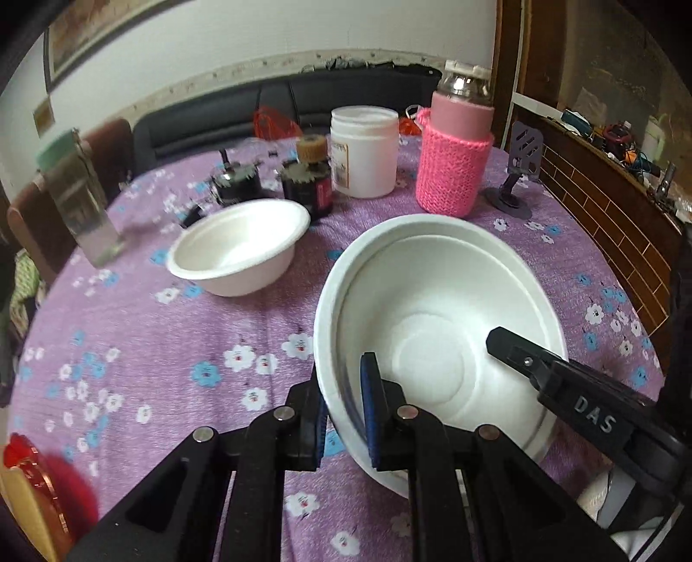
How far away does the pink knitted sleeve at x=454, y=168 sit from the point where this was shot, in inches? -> 9.5 in.
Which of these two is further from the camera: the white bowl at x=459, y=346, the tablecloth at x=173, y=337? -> The tablecloth.
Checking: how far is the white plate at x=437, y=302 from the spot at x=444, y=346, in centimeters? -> 2.9 cm.
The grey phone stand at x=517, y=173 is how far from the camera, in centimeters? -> 28.7 cm.
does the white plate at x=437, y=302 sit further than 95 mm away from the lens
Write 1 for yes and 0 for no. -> 1
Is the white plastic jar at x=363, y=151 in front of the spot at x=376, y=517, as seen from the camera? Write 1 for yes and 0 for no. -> 0
